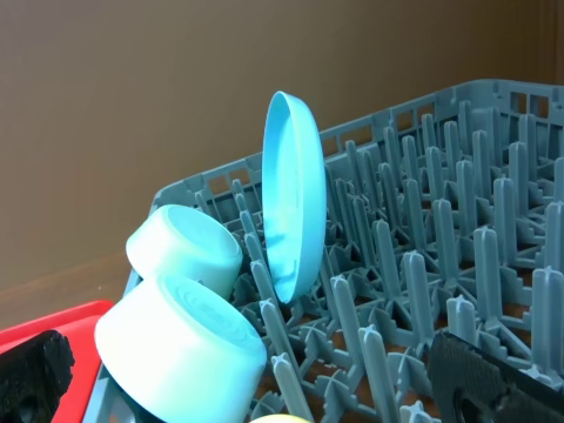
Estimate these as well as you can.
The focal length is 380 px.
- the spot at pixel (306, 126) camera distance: 27.6 centimetres
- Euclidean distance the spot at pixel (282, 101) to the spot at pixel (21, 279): 58.0 centimetres
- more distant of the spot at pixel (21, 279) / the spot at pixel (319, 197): the spot at pixel (21, 279)
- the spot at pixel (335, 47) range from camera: 55.6 centimetres
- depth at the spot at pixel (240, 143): 58.9 centimetres
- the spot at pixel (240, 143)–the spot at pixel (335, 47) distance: 19.6 centimetres
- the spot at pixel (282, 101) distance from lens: 32.3 centimetres
